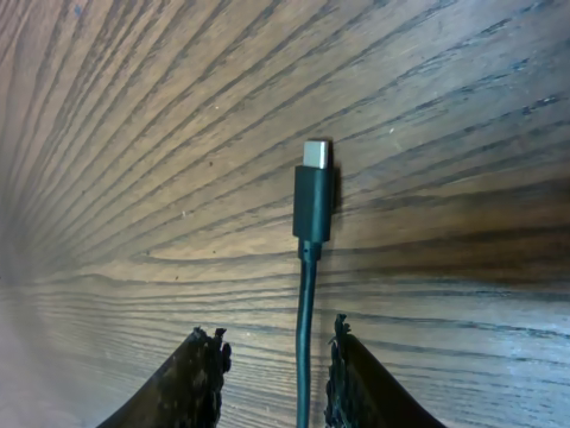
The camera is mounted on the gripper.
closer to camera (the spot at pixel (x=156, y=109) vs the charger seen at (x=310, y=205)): The charger seen at (x=310, y=205)
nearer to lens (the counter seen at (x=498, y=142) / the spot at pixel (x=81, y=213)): The counter seen at (x=498, y=142)
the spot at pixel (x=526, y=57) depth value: 7 centimeters
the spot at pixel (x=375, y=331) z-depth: 12 centimeters
